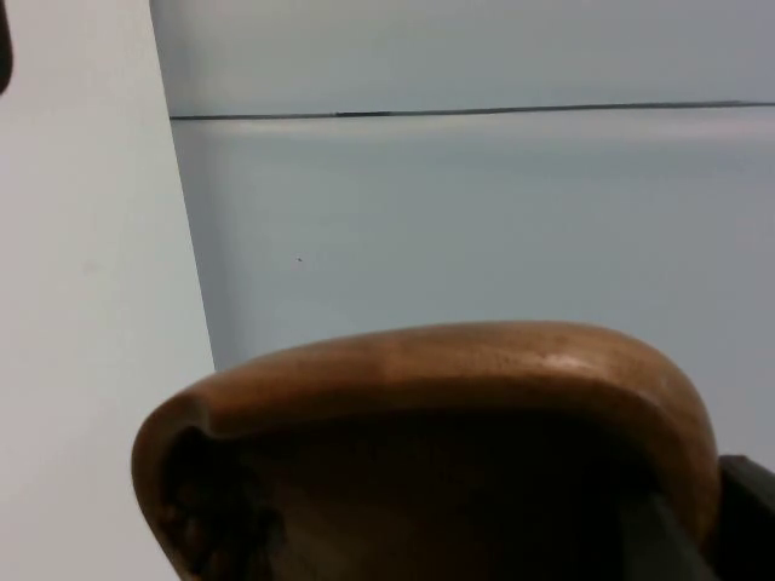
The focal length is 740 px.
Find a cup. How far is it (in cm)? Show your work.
Position in the image: (424, 437)
Opposite edges: (133, 451), (717, 451)
Size in the image = 717 − 133 = 584 px
Real size ≈ 9.6 cm
Depth = focal length × real size / size in the image = 740 × 9.6 / 584 = 12.2 cm
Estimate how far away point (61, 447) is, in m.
0.474
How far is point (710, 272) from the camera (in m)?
0.466
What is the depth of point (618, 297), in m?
0.491
